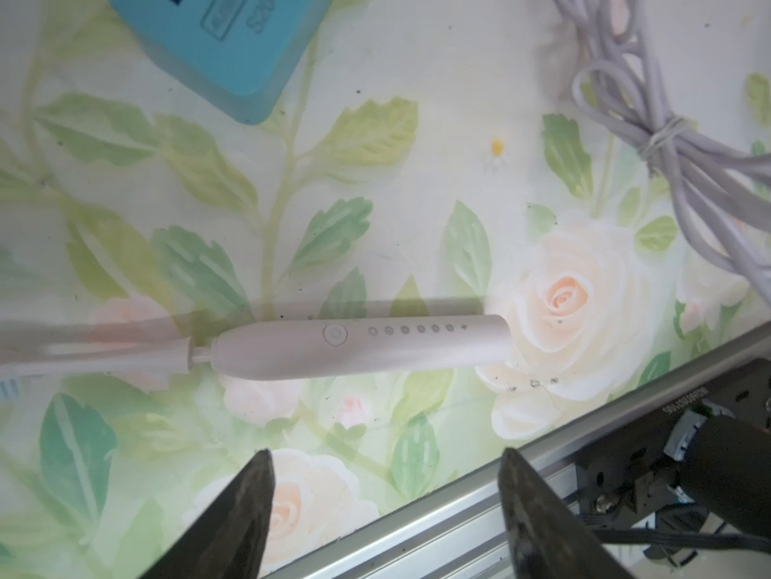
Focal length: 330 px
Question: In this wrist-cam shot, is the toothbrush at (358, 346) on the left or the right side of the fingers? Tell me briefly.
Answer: It's left for the toothbrush at (358, 346).

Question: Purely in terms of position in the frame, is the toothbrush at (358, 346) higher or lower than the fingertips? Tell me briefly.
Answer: The toothbrush at (358, 346) is higher in the frame.

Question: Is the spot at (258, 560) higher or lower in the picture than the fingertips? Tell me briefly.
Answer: In the picture, the spot at (258, 560) appears lower than the fingertips.

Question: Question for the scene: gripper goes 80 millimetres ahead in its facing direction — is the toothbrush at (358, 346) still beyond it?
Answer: No

